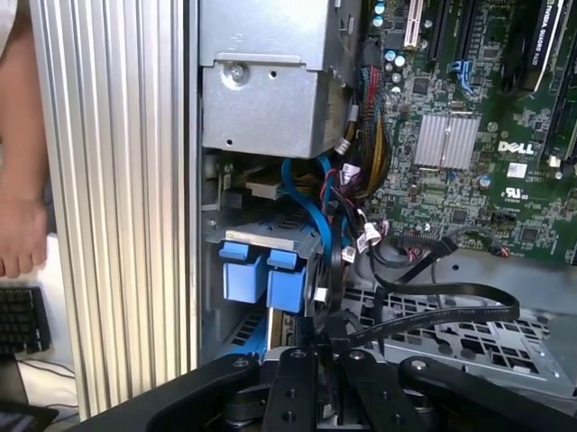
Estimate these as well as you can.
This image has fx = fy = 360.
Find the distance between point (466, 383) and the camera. 3.6 in.
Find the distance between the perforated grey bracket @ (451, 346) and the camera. 11.1 in.
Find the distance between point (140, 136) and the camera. 15.5 in.
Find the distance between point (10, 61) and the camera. 19.9 in.
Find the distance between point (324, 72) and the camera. 7.1 in.
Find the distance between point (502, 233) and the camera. 12.1 in.
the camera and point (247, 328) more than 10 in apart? Yes.
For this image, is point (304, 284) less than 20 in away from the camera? Yes.
